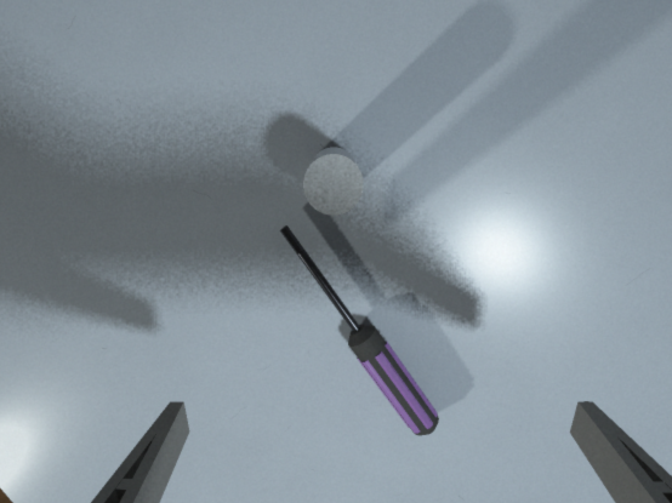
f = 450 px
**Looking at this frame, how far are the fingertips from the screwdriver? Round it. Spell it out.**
Three centimetres

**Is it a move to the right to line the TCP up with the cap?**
No

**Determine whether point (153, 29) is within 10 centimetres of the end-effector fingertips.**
No

